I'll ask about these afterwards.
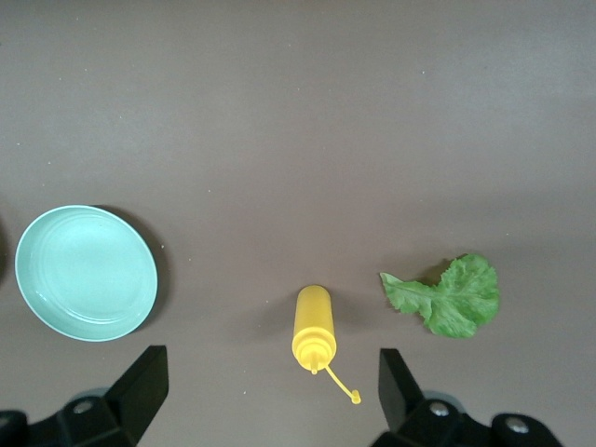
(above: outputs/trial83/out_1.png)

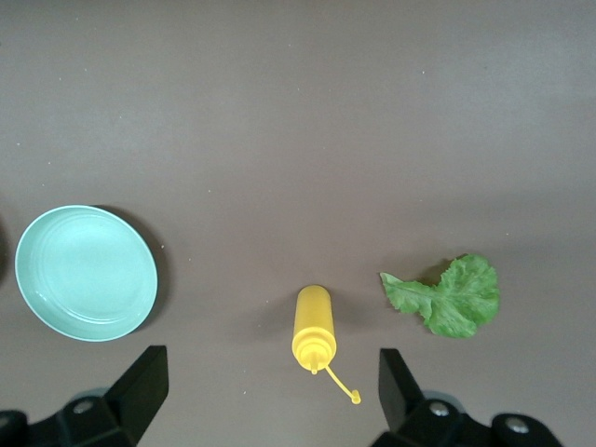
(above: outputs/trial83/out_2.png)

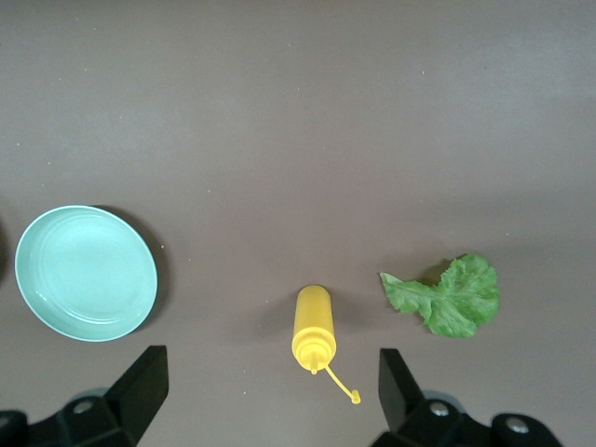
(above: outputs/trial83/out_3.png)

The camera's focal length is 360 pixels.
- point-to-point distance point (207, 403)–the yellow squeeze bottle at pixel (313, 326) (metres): 0.29
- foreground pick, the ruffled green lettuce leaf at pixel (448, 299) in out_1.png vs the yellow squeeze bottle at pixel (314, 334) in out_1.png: yellow squeeze bottle
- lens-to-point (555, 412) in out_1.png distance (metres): 0.54
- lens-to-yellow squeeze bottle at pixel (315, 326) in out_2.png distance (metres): 0.39
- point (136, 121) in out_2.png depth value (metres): 0.48
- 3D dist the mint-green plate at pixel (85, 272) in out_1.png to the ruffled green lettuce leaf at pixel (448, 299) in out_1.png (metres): 0.52
